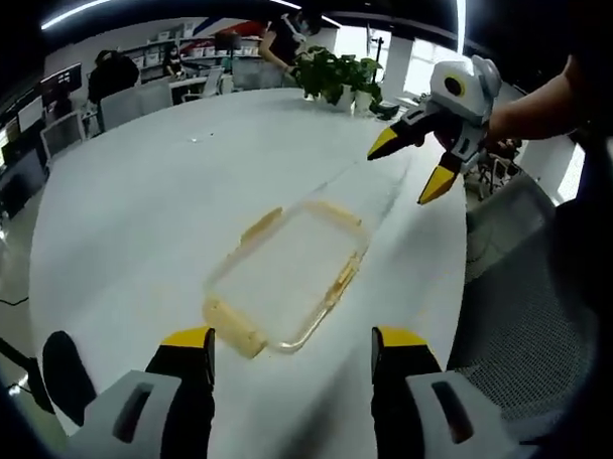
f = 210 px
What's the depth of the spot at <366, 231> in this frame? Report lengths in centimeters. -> 27.1 cm or so.
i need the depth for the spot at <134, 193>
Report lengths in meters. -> 0.267 m, roughly.
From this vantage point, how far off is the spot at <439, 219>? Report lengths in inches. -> Roughly 12.6 in.
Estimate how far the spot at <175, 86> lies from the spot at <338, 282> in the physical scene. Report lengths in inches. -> Just about 127.4 in.
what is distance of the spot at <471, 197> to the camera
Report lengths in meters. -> About 2.262 m.
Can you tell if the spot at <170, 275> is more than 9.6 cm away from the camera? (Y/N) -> Y
